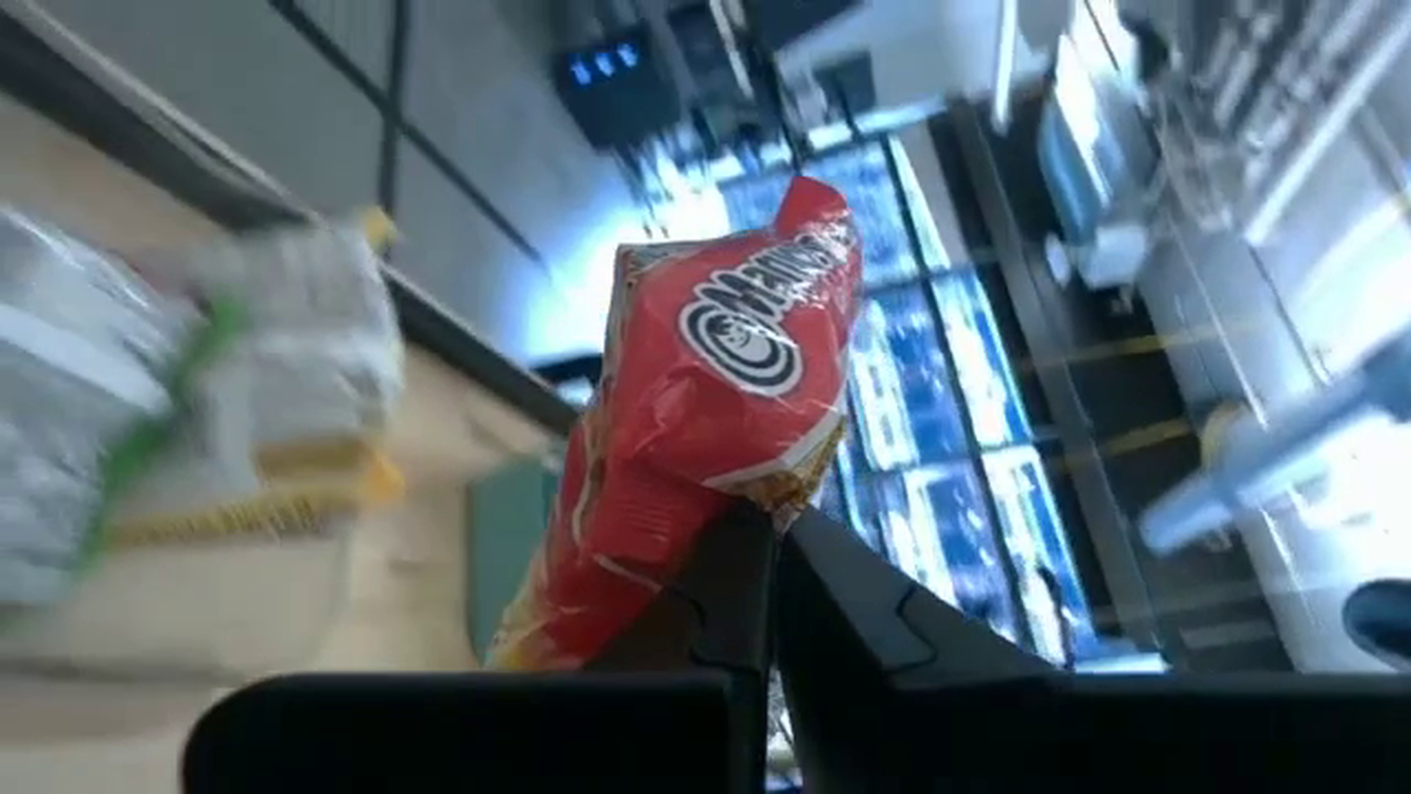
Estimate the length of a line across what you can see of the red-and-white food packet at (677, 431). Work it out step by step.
Actual size ≈ 3.6 cm
Edge pixels: (590, 403), (819, 477)
Size in pixels = √((819 - 590)² + (477 - 403)²) = 241 px
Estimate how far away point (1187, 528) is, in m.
3.263
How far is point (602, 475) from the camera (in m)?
0.099
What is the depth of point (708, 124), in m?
4.481
